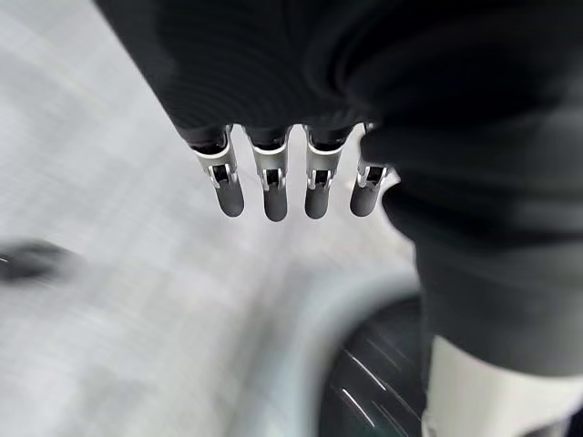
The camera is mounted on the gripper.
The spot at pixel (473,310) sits 9.6 centimetres from the camera.
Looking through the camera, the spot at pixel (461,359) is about 11.6 centimetres away.
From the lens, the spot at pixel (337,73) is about 6.1 centimetres away.
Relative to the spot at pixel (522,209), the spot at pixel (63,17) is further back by 45.6 centimetres.
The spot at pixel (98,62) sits 55.3 centimetres from the camera.
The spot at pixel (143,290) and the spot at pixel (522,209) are 69.8 centimetres apart.
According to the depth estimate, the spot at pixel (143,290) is 62.7 centimetres from the camera.
